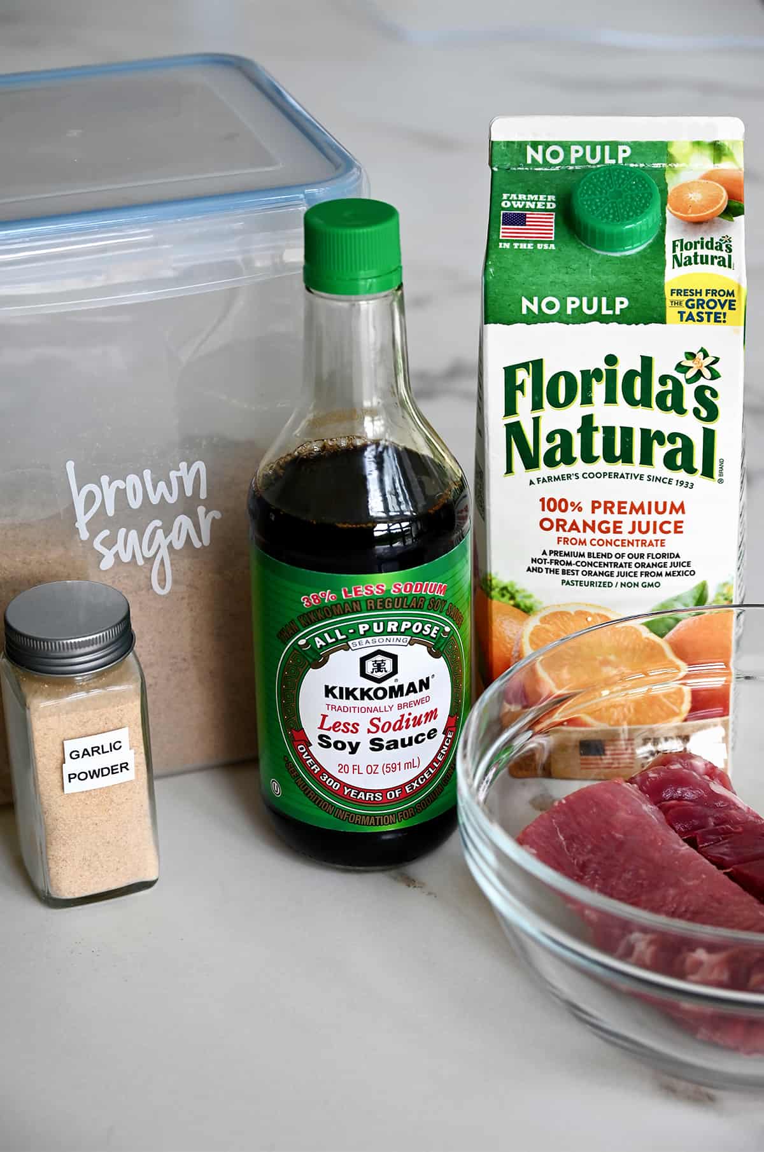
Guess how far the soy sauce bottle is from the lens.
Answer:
0.708 metres
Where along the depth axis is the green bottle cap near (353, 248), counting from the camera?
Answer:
0.678 metres
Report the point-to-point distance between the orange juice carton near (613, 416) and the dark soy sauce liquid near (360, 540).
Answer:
0.110 metres
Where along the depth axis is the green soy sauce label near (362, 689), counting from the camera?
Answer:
0.722 metres
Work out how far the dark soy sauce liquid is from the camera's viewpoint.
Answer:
0.709 metres
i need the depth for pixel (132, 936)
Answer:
0.747 metres
